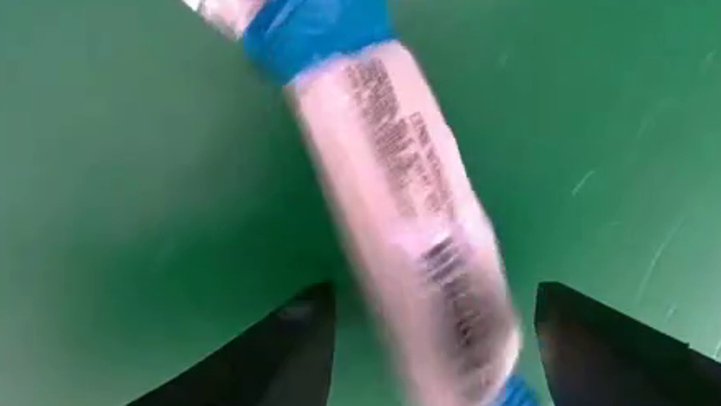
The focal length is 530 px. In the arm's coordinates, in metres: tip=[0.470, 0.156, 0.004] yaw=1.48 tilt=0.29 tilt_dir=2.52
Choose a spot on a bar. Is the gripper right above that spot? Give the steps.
Bar: at (401, 216)
Going straight down, the gripper lands at: (450, 311)
Gap right in the picture: about -0.012 m
Gap up in the picture: about 0.022 m
Picture right, in the arm's axes = (cos(yaw), sin(yaw)) = (cos(1.48), sin(1.48)) = (0.091, 0.996)
Picture up, in the arm's axes = (-sin(yaw), cos(yaw)) = (-0.996, 0.091)
Move = gap right * picture right + gap up * picture up = -0.012 * (0.091, 0.996) + 0.022 * (-0.996, 0.091) = (-0.023, -0.010) m
New position = tip + move = (0.470, 0.156) + (-0.023, -0.010) = (0.447, 0.146) m
Distance to move = sqrt((-0.023)^2 + (-0.010)^2) = 0.025 m
Lined up (within 0.02 m)? 0.025 >= 0.02, so no
